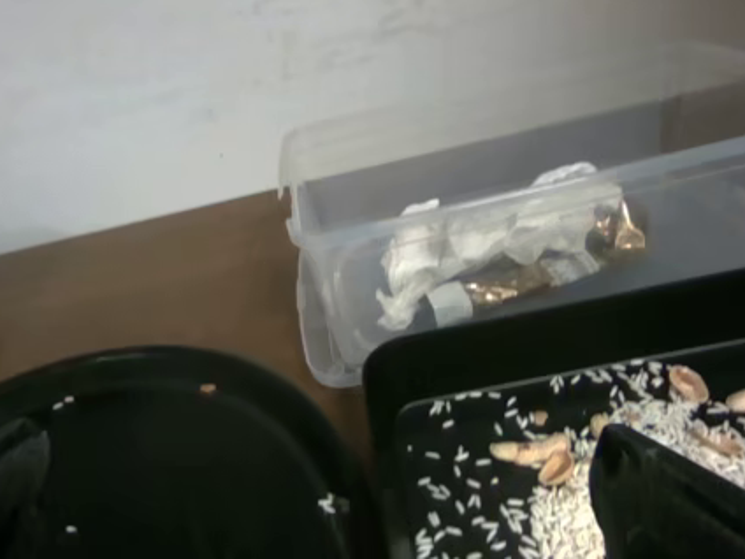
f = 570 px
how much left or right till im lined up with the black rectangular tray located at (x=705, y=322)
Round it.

Right 21 cm

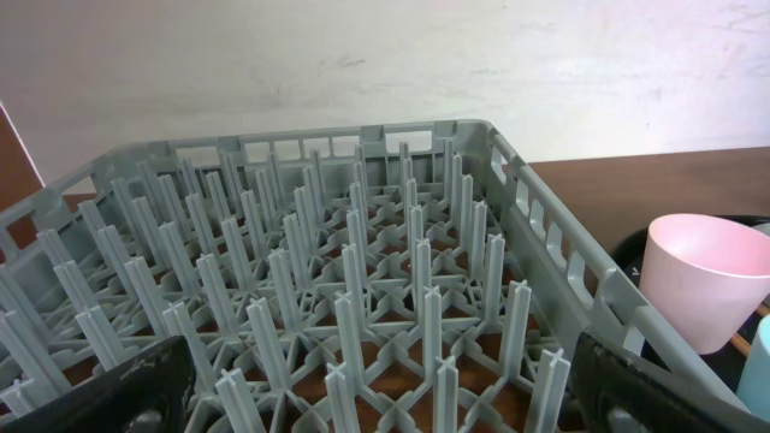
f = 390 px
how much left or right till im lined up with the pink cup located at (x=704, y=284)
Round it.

Right 20 cm

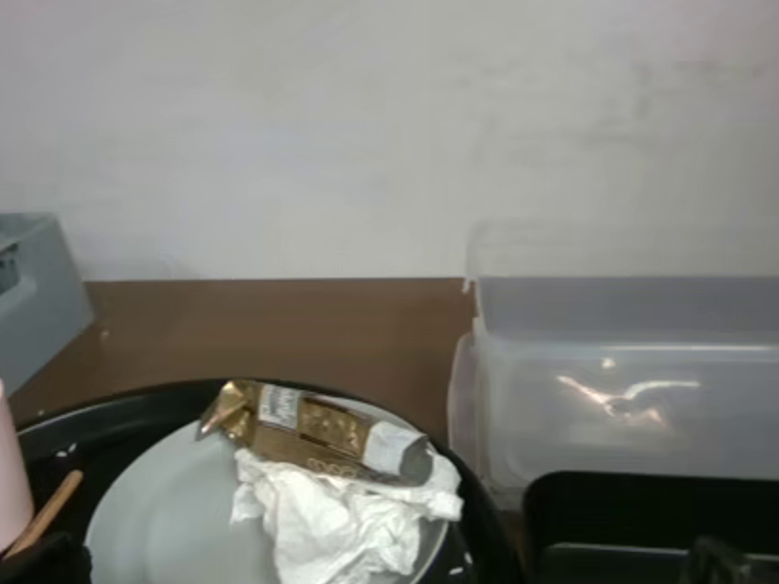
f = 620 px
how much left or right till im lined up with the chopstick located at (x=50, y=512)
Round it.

Left 19 cm

